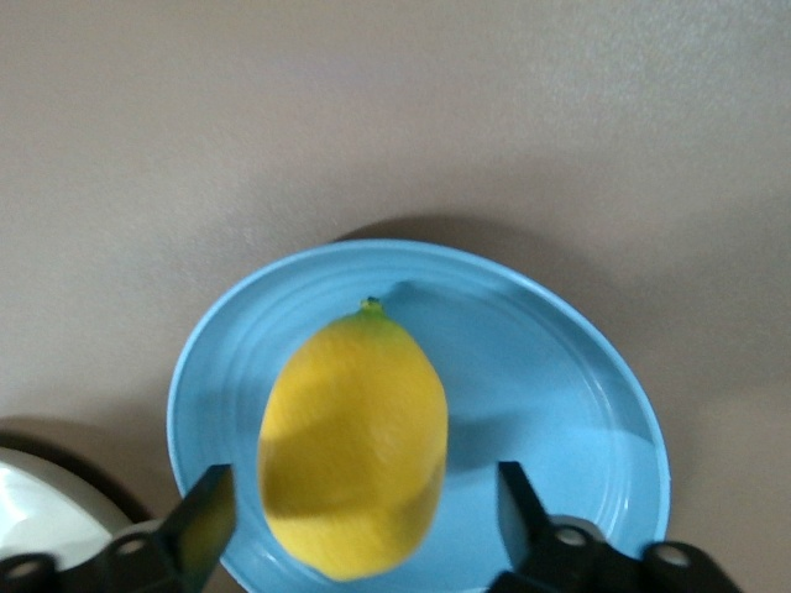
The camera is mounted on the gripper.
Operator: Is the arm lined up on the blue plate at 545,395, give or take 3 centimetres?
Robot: No
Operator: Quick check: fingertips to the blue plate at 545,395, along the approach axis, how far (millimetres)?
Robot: 12 millimetres
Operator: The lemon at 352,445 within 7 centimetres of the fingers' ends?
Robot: Yes
